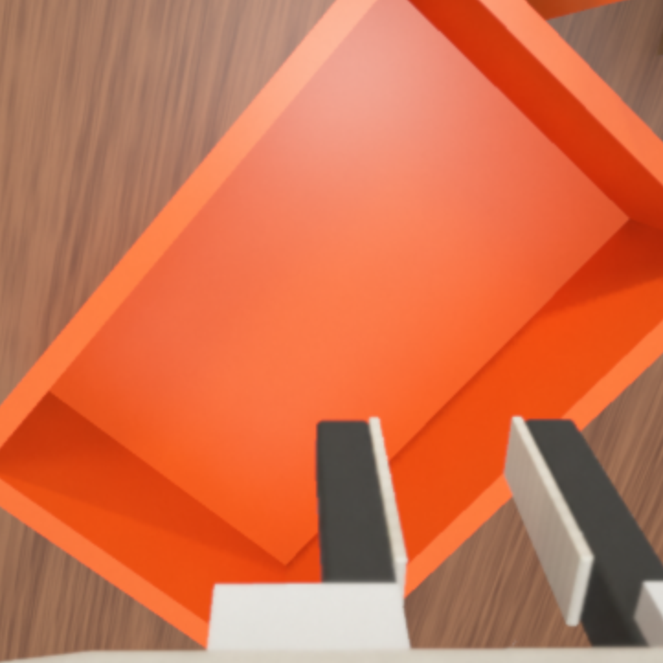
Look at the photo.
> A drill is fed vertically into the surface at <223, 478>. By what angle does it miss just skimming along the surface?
roughly 90 deg
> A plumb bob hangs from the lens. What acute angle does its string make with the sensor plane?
roughly 71 deg
